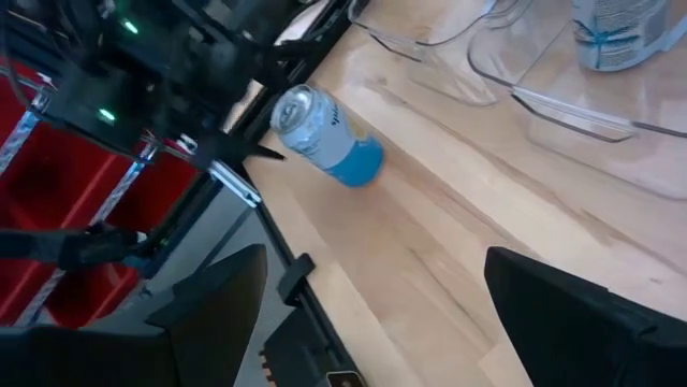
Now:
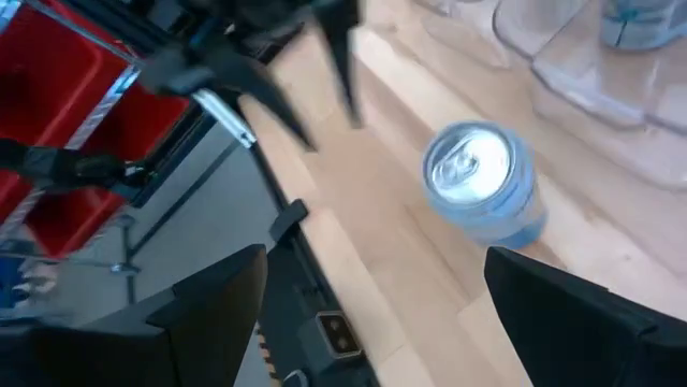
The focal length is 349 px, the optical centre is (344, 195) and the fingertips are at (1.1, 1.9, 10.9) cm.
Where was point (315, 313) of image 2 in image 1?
[325, 373]
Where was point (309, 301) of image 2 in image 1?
[319, 361]
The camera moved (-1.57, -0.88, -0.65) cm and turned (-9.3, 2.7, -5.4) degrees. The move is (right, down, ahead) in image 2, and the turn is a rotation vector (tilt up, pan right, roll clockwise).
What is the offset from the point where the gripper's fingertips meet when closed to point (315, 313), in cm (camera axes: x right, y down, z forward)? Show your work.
Same point in image 1: (325, 373)
Lens distortion: small
Corrected for the turn = (325, 373) rotated by (9.3, -2.7, 5.4) degrees = (297, 304)
Shift in x = 297 - 315 = -18 px
Pixels from centre = 297 - 344 = -47 px
Depth = (focal length * move right - pixels from centre * move ahead) / shift = (349 * (-1.57) - (-47) * (-0.65)) / (-18) = (-547.93 - 30.55) / (-18) = -578.48 / (-18) = 32.1 cm
Right of the camera = (x - centre x) * depth / focal length = (315 - 344) * 32.1 / 349 = -2.7 cm
Down from the camera = (y - centre y) * depth / focal length = (313 - 195) * 32.1 / 349 = 10.9 cm
Offset = (right, down, depth) - fingertips = (-2.7, 10.9, 32.1) - (1.1, 1.9, 10.9) = (-3.8, 9.0, 21.2) cm
Between the fingers? no
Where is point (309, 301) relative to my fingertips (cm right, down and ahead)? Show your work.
Same point in image 1: (319, 361)
Lens distortion: small
Corrected for the turn = (319, 361) rotated by (9.3, -2.7, 5.4) degrees = (292, 293)
Shift in x = 292 - 309 = -17 px
Pixels from centre = 292 - 344 = -52 px
Depth = (focal length * move right - pixels from centre * move ahead) / shift = (349 * (-1.57) - (-52) * (-0.65)) / (-17) = (-547.93 - 33.8) / (-17) = -581.73 / (-17) = 34.2 cm
Right of the camera = (x - centre x) * depth / focal length = (309 - 344) * 34.2 / 349 = -3.4 cm
Down from the camera = (y - centre y) * depth / focal length = (301 - 195) * 34.2 / 349 = 10.4 cm
Offset = (right, down, depth) - fingertips = (-3.4, 10.4, 34.2) - (1.1, 1.9, 10.9) = (-4.5, 8.5, 23.3) cm
Between the fingers? no
